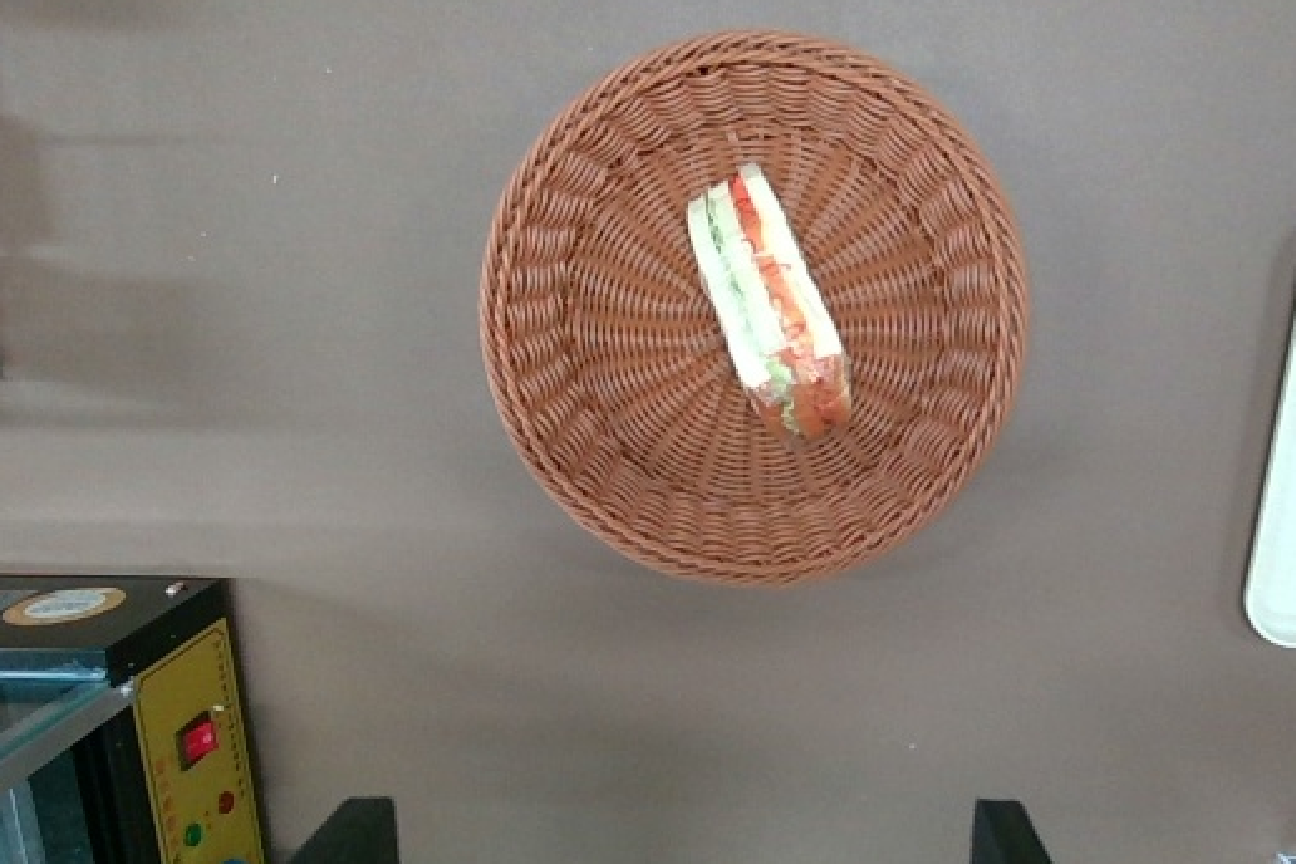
**If a short strip of tape had to go all the way around its width, which is it less likely to reach around, the sandwich or the basket located at 586,425?**
the basket

**Would a photo of the basket located at 586,425 taken from the same distance as one of the sandwich show it smaller?**
no

